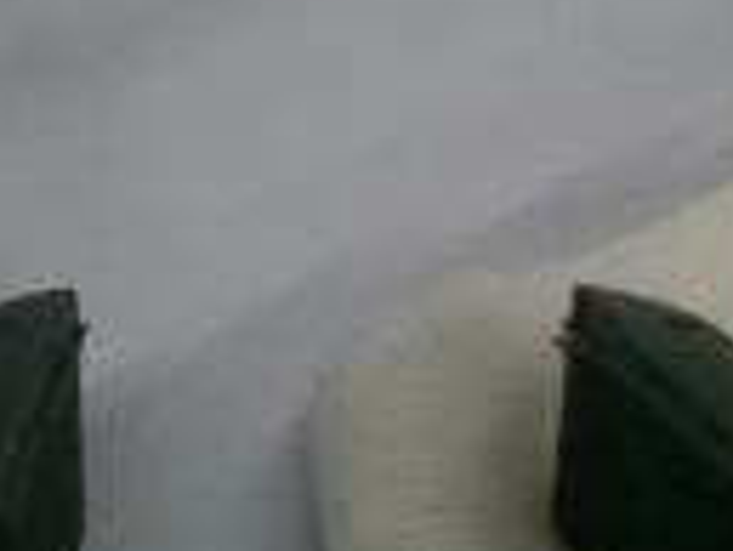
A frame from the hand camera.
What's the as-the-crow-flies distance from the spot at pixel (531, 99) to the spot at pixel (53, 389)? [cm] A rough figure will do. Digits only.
9

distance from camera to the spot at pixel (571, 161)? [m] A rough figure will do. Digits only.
0.15

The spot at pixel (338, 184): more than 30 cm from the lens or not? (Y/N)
N

